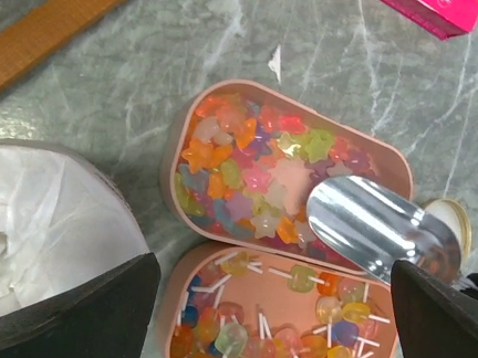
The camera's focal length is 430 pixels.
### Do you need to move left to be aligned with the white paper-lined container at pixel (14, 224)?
yes

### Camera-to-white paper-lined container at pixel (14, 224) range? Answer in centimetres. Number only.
15.9

